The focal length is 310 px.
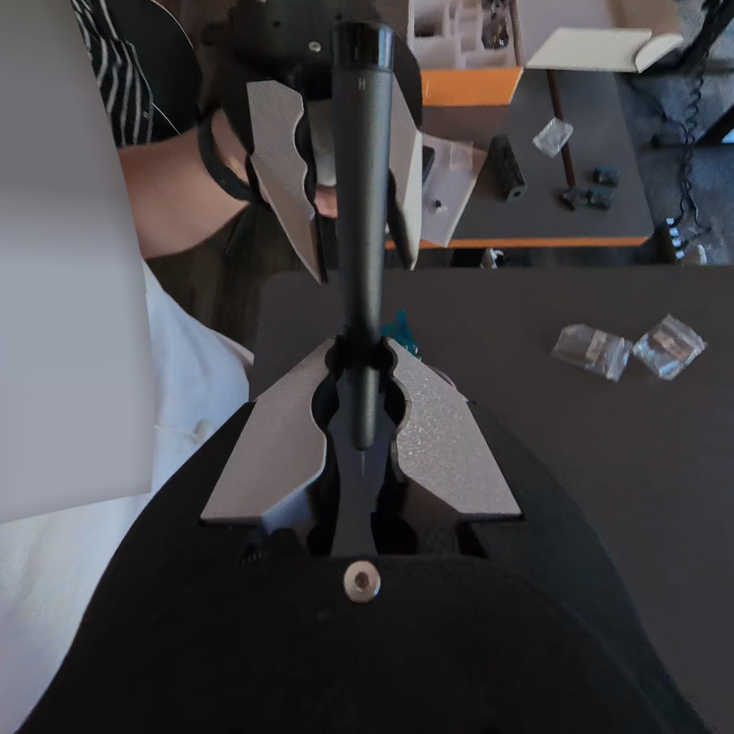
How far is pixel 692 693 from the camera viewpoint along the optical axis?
0.733 ft

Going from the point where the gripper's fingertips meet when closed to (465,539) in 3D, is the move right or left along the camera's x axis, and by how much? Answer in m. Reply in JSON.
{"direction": "right", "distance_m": 0.022}

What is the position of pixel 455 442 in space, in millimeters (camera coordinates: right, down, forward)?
(23, 20, 81)

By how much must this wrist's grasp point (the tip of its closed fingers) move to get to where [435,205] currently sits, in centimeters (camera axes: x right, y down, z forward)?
(17.2, -38.7, 61.2)

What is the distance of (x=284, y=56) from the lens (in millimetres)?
146

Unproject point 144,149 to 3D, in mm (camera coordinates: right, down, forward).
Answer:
(-204, -200, 283)

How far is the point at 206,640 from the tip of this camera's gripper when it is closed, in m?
0.123

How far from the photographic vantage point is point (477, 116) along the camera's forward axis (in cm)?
84.4

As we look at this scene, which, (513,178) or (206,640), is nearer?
(206,640)

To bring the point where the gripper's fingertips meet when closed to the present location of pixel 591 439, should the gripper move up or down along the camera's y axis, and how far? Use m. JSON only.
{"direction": "down", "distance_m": 0.078}

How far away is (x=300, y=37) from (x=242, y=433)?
0.622 ft

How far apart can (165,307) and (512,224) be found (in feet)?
2.544

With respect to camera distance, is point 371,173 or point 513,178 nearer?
point 371,173

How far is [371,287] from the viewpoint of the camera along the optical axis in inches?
4.35

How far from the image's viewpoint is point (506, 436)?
3.26 inches

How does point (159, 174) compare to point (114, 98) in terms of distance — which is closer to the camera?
point (159, 174)

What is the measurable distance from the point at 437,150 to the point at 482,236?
0.283 metres

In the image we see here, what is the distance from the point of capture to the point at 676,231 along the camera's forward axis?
1.434 meters

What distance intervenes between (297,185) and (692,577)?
0.392m

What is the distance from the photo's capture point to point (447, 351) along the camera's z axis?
12.04 inches

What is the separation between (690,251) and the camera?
4.440ft

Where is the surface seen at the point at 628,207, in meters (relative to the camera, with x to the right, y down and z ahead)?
(0.632, -0.386, 0.745)

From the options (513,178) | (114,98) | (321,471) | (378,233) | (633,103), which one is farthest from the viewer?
(633,103)

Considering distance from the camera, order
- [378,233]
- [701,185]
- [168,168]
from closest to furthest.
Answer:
[378,233] < [168,168] < [701,185]

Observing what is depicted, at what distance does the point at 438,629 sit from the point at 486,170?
97.2 cm

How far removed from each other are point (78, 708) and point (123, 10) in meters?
1.502

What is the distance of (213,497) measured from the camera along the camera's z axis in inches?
2.65
